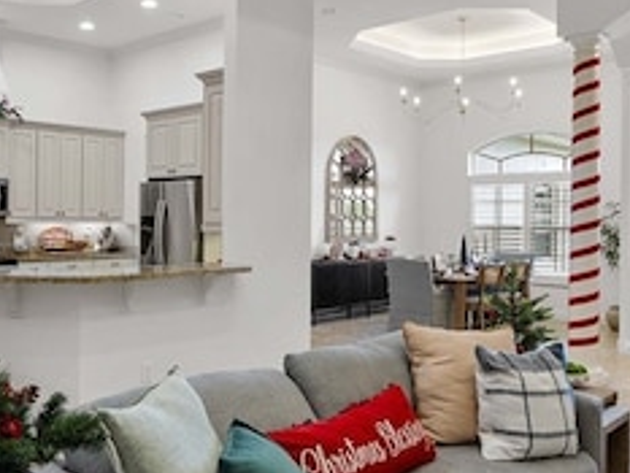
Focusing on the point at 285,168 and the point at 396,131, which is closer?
the point at 285,168

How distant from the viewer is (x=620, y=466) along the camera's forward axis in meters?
3.49

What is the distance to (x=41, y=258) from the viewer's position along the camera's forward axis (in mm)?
7569

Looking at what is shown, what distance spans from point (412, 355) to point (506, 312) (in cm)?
74

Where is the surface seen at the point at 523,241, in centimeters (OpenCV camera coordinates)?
(281, 8, 1030)

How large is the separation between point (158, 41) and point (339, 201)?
3.26 metres

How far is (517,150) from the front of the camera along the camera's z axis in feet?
34.0

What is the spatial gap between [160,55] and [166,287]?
4.66 m

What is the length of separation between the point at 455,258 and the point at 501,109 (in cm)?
215

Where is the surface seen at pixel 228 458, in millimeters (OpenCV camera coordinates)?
(-237, 581, 1835)

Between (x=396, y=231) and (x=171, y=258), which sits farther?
(x=396, y=231)

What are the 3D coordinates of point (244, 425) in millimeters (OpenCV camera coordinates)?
(-215, 546, 2028)

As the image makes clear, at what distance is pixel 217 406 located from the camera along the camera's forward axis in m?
2.22

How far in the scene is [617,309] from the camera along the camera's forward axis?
8.27 m

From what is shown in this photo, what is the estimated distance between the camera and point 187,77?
799 cm

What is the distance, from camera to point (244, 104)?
4.64 metres

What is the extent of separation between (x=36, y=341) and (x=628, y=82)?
20.7ft

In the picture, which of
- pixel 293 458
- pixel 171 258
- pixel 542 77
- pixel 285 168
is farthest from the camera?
pixel 542 77

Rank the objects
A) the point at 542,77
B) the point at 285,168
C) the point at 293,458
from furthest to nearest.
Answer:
the point at 542,77 → the point at 285,168 → the point at 293,458

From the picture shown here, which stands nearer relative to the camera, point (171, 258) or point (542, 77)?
point (171, 258)

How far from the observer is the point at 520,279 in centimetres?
428

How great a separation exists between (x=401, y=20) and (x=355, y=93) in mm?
2434

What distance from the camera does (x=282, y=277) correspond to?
5019mm
